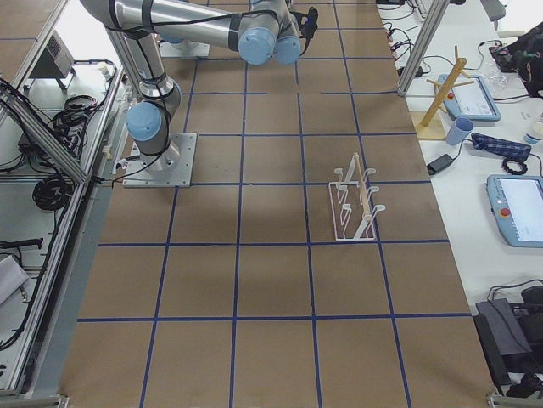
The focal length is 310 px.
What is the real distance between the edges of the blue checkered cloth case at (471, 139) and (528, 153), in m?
0.234
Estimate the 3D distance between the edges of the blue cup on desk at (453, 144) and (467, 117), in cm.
12.1
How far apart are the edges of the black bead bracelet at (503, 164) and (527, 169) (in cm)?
9.7
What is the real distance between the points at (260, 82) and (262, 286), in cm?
93.8
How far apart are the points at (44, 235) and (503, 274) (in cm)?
221.3
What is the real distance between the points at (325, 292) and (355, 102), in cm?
85.5
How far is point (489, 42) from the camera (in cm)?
170.7
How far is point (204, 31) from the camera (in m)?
0.691
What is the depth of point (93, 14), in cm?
70.9
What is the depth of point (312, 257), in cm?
103.6
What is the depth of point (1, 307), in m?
1.582
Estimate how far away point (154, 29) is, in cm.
70.8
